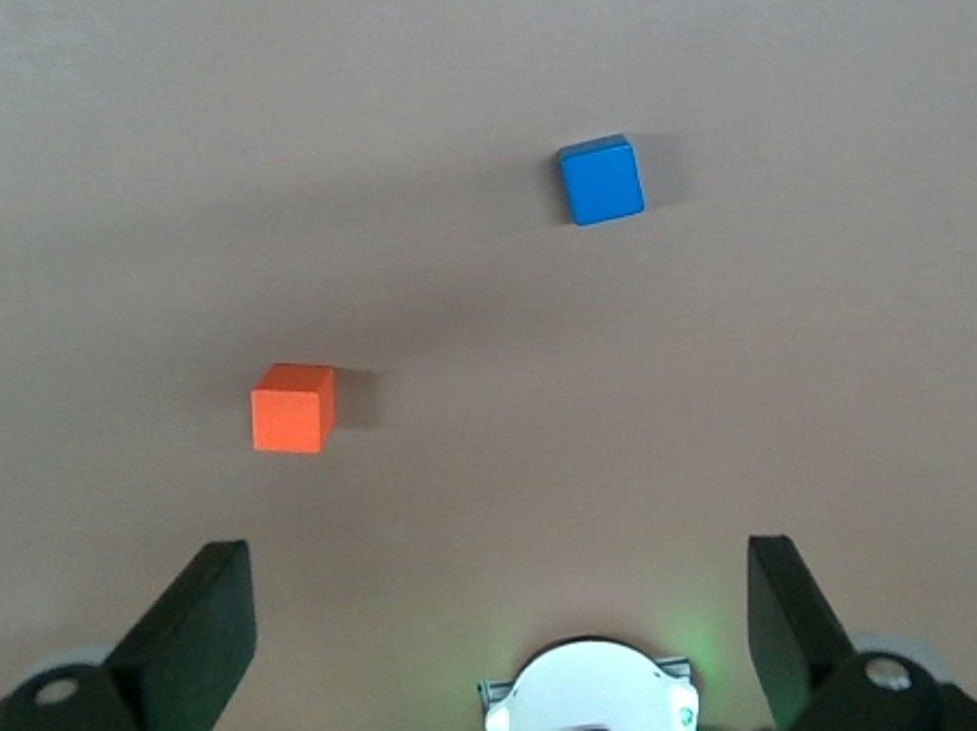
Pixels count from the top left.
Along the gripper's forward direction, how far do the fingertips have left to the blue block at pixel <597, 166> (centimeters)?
~41.8 centimetres
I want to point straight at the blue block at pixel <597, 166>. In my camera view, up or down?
Up
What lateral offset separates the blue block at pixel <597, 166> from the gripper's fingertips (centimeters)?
Right by 4.3 centimetres
